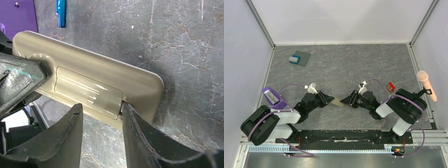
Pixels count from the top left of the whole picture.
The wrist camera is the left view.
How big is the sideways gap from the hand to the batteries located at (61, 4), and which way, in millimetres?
Left: 58 millimetres.

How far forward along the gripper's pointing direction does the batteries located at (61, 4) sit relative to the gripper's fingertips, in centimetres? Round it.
20 centimetres.

